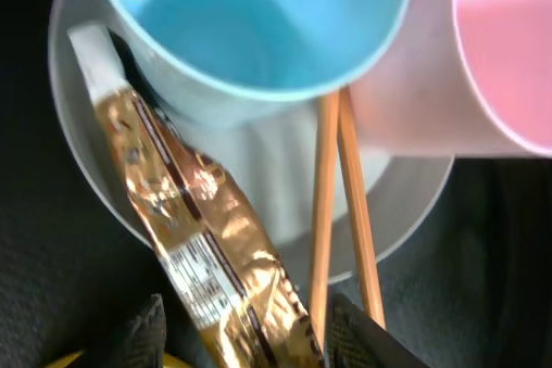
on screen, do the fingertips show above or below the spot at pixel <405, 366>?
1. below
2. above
2
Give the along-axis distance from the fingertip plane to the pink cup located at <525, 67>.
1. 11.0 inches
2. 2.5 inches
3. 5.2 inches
2
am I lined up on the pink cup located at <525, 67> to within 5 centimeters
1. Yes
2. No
2
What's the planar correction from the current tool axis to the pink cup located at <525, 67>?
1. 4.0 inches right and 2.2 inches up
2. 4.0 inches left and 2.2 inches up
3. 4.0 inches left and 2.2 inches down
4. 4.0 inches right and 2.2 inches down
1
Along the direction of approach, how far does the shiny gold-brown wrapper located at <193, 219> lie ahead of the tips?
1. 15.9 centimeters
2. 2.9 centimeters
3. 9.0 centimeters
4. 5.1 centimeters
2
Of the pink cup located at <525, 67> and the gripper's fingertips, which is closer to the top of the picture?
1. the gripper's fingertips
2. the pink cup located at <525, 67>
2
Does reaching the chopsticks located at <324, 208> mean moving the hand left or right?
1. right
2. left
1
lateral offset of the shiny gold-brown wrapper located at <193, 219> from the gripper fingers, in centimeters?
1.7 centimeters left
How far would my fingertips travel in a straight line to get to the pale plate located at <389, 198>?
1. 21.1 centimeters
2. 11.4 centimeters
2
